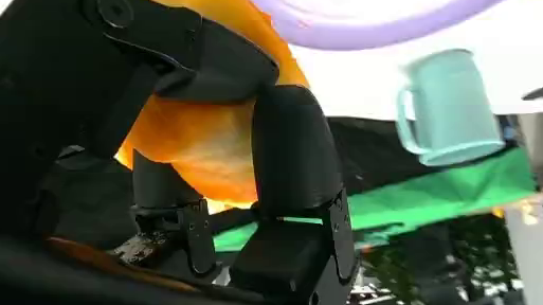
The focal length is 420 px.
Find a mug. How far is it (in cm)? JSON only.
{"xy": [457, 129], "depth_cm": 38.3}
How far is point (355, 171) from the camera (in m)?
1.021
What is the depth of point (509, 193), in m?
1.078
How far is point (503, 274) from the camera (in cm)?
441.3
